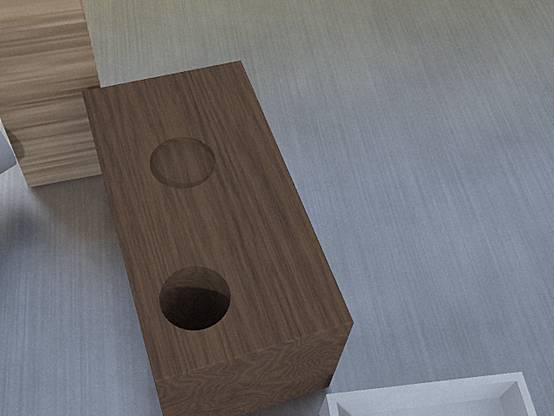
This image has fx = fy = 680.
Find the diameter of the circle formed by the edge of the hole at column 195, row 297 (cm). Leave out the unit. 2
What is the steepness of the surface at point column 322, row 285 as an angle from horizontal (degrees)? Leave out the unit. 0
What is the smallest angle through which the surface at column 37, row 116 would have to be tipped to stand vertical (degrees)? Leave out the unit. 0
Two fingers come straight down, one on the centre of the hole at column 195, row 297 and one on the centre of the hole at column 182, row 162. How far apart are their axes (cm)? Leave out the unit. 5
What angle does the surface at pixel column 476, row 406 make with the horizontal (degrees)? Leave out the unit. 0
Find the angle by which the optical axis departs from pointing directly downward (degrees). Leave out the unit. 34
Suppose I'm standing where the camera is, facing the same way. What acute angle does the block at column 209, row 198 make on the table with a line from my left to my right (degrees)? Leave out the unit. 71
